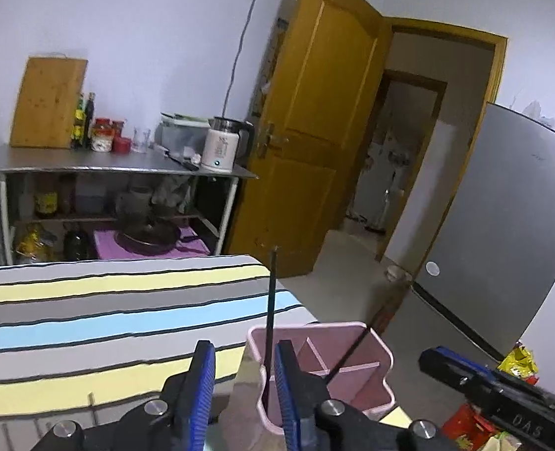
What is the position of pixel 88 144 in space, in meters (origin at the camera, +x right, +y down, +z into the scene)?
(-0.877, -0.420, 1.216)

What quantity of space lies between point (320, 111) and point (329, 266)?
1.36 m

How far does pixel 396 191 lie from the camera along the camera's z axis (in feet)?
12.93

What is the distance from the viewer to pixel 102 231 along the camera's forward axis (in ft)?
4.33

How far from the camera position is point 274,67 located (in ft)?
4.84

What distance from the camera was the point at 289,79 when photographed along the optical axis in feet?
4.67

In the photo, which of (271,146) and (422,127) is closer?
(271,146)

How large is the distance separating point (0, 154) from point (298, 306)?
1304 mm

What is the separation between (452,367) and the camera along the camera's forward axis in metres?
0.16

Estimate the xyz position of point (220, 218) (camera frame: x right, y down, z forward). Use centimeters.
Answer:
(-28.4, -3.8, 151.6)

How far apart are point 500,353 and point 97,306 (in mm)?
1177

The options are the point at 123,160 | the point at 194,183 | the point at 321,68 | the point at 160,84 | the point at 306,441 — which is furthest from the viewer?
the point at 194,183

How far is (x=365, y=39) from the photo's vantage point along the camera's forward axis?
1.57 metres

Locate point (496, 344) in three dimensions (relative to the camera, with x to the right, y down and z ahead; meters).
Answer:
(0.784, 0.372, 0.805)

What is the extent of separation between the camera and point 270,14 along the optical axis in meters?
1.53

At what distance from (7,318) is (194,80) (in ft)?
4.95

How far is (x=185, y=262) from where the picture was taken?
23.22 inches

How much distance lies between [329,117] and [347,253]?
1.63 meters

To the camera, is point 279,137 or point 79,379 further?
point 279,137

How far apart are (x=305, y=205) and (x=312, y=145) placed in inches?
15.64

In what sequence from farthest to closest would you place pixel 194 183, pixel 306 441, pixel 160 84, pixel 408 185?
pixel 408 185
pixel 194 183
pixel 160 84
pixel 306 441

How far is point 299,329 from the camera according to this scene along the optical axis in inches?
11.31

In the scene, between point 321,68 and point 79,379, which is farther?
point 321,68
